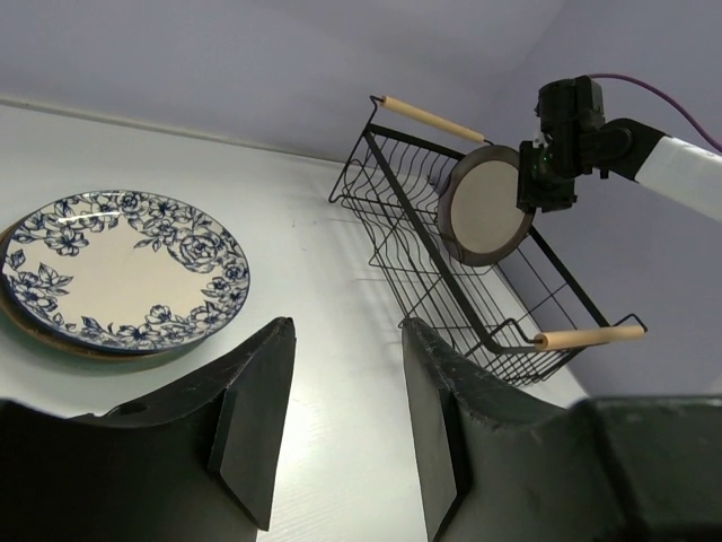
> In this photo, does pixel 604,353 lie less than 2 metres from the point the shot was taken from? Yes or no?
yes
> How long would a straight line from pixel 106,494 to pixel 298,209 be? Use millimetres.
I get 685 millimetres.
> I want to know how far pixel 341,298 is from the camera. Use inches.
Close to 24.6 inches.
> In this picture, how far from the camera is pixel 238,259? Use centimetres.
It's roughly 49.1 centimetres from the lens.
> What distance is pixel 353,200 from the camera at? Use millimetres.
Depth: 800 millimetres.
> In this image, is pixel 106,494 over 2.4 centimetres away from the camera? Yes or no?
yes
